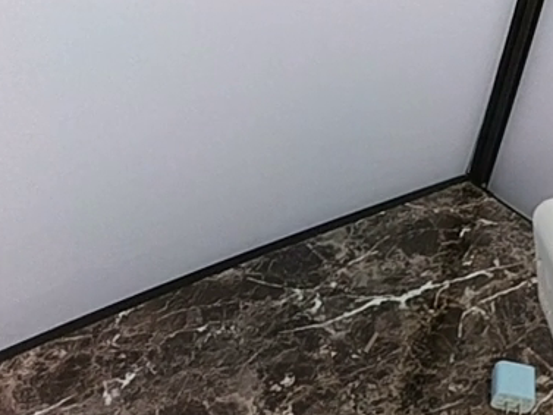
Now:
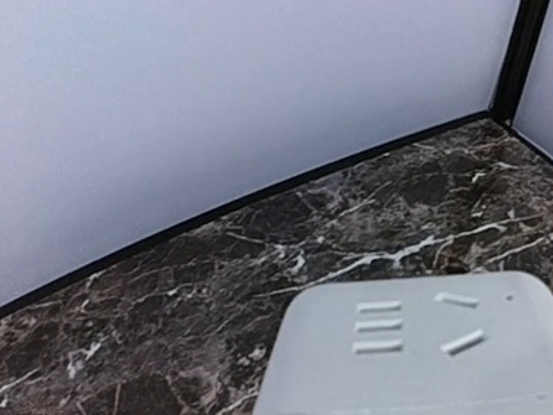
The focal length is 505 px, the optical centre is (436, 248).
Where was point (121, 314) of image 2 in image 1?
[153, 347]
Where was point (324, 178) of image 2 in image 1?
[330, 232]
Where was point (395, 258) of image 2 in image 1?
[401, 300]
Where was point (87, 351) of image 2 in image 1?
[122, 380]
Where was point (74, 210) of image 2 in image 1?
[107, 249]
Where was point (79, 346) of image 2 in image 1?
[114, 376]
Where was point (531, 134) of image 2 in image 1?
[506, 195]
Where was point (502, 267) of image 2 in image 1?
[493, 306]
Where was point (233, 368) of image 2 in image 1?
[267, 394]
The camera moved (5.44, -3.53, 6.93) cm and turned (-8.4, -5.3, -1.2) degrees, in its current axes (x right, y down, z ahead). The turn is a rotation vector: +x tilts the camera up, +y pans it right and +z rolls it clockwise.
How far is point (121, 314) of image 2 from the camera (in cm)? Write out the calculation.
In image 1: (153, 347)
Lens distortion: too large to triangulate
Depth by eye ≈ 40.5 cm
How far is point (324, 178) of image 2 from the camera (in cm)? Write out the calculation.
In image 1: (330, 232)
Lens distortion: small
Without the rotation = (330, 232) rotated by (8.4, 5.3, 1.2) degrees = (378, 156)
Shift in x = 378 - 324 = 54 px
Pixels from centre = 378 - 436 = -58 px
Depth = (focal length × move right - pixels from centre × move ahead) / shift = (505 × 5.44 - (-58) × 6.93) / 54 = (2747.2 - (-401.94)) / 54 = 3149.14 / 54 = 58.3 cm
